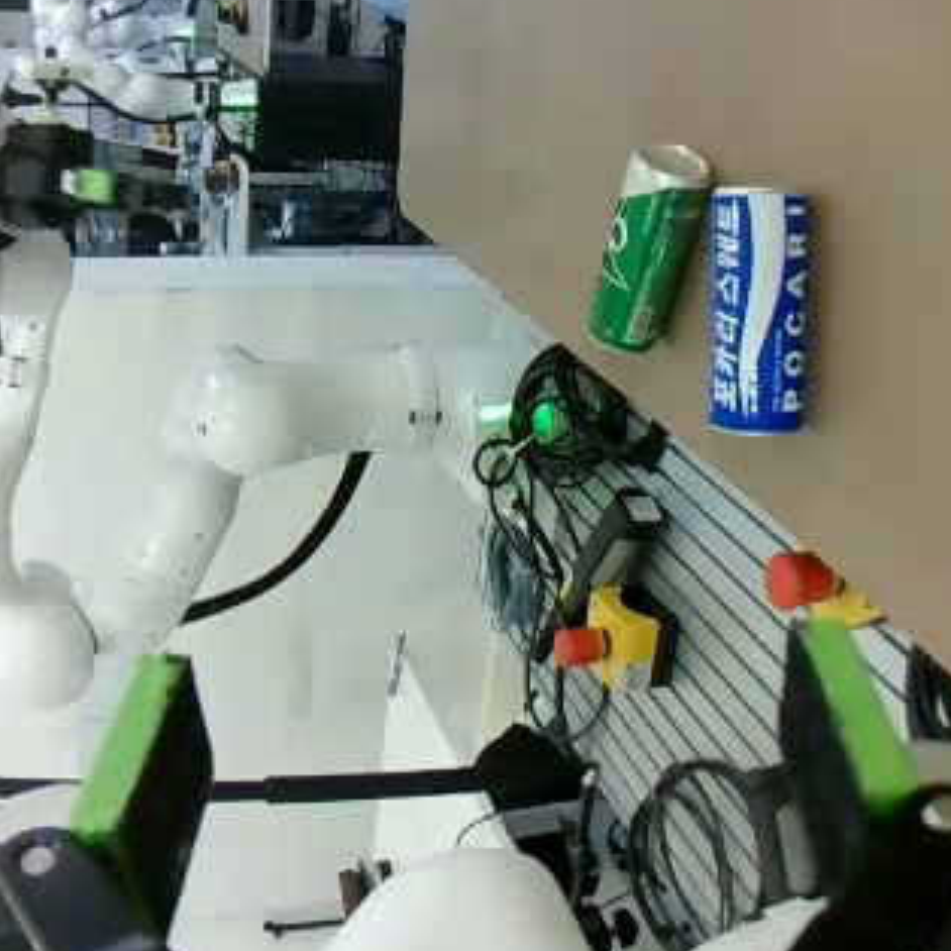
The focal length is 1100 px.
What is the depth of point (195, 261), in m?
2.19
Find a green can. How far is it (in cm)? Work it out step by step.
Location: (652, 249)
Opposite edges: (619, 348), (678, 147)
Size in pixels = sqrt((678 - 619)^2 + (348 - 147)^2) = 209 px
True size: about 13.9 cm
Distance = focal length * true size / size in pixels = 1100 * 13.9 / 209 = 73.2 cm
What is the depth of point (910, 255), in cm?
50.3
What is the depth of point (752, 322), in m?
0.57
